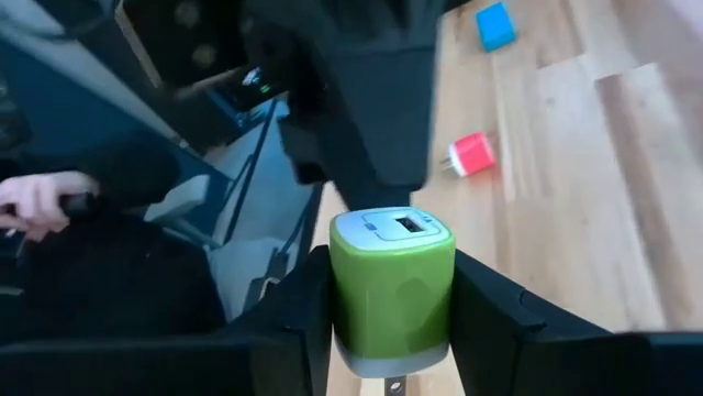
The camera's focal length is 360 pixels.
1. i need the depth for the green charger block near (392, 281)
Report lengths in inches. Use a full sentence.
The green charger block near (392, 281) lies at roughly 3.2 inches from the camera.
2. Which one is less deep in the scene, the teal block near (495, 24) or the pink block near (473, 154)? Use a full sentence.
Comparing the teal block near (495, 24) and the pink block near (473, 154), the smaller distance from the camera belongs to the pink block.
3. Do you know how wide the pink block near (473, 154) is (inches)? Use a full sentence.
Side to side, the width of the pink block near (473, 154) is about 1.6 inches.
